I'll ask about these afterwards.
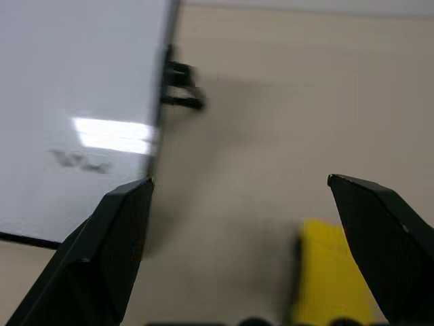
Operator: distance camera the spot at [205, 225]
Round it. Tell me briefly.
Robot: About 7 inches from the camera.
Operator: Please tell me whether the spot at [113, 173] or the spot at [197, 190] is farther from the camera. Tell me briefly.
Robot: The spot at [197, 190] is the farther one.
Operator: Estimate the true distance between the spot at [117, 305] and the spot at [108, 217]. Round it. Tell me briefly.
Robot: Around 1 inch, point to point.
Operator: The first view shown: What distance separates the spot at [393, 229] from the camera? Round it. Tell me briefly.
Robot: I'd estimate 3 inches.
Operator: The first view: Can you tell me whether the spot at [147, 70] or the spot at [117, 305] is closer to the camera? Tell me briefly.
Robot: Looks like the spot at [117, 305].
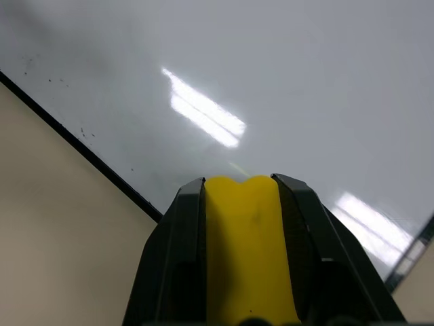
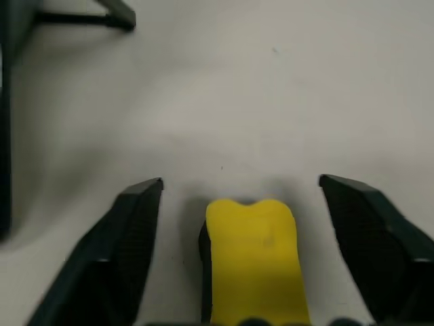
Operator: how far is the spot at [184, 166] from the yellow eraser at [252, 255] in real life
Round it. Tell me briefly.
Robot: ~2 inches
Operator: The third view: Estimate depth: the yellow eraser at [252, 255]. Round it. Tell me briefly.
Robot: The depth is 4 inches.
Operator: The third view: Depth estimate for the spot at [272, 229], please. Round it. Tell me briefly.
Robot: Maybe 4 inches.
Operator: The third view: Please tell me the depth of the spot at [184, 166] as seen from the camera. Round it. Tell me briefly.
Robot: I'd estimate 5 inches.
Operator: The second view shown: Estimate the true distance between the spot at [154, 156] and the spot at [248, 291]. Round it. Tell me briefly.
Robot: 3 inches or so.
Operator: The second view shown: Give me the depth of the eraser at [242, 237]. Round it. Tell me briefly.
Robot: Approximately 3 inches.
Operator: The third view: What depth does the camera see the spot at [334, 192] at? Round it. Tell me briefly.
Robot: It's about 4 inches away.
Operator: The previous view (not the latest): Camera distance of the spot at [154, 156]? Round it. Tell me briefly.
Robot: Around 5 inches.
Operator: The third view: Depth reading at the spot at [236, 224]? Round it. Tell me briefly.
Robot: Around 4 inches.
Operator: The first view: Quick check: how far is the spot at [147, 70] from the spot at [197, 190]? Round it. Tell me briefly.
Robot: Just about 4 inches.
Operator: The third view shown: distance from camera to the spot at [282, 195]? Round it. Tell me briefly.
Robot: 5 inches, roughly.
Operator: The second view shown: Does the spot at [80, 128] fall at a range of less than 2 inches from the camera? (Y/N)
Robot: N
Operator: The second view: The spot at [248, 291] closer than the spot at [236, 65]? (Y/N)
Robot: Y
